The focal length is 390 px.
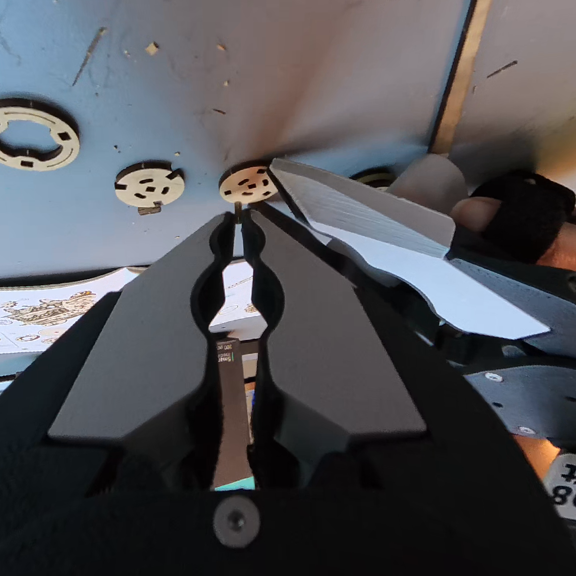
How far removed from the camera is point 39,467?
0.193 feet

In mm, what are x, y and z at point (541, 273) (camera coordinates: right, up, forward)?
(72, 6, 123)

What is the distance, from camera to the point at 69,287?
187mm

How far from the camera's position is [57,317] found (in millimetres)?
224

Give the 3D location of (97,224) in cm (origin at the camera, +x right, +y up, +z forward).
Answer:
(-7.9, 2.7, 14.9)

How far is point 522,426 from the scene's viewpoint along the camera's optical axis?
0.607ft

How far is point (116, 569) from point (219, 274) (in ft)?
0.221

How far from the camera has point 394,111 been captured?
5.21 inches

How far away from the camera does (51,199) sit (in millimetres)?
125

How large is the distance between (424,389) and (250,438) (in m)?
0.347

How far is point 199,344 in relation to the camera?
81 mm

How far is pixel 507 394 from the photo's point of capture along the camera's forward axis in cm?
16.8

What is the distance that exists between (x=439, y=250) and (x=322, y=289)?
48mm

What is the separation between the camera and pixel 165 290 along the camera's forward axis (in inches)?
3.70

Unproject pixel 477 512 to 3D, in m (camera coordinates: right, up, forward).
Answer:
(0.026, -0.031, 0.062)
